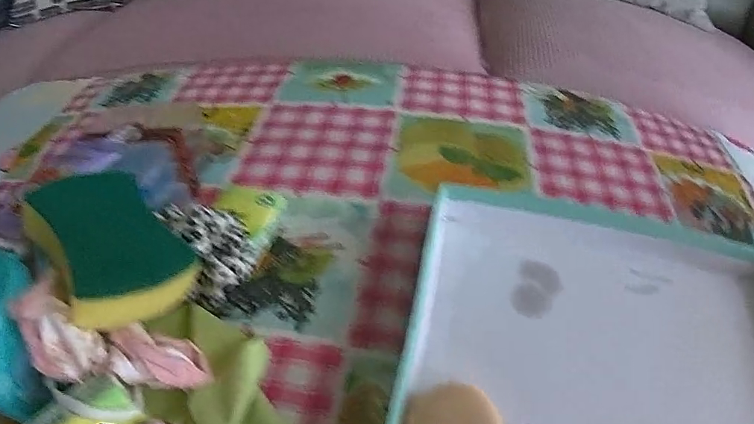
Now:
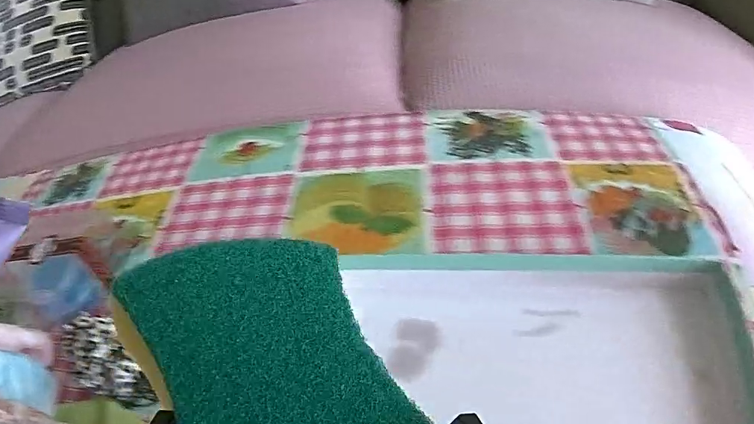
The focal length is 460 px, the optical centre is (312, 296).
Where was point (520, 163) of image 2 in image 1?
[611, 143]
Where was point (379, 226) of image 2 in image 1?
[488, 171]
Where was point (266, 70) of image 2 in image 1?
[350, 15]
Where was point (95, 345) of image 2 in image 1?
[198, 236]
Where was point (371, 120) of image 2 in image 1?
[469, 77]
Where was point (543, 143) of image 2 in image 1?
[629, 130]
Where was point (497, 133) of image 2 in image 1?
[588, 113]
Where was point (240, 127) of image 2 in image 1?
[326, 61]
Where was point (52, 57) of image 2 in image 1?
out of view
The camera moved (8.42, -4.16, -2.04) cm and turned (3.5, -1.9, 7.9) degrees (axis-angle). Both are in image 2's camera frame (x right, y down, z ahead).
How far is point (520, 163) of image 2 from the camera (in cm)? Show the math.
In image 1: (611, 143)
Lens distortion: too large to triangulate
Depth ≈ 36.5 cm
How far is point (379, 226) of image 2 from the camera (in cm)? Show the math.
In image 1: (488, 171)
Lens distortion: too large to triangulate
Depth ≈ 35.7 cm
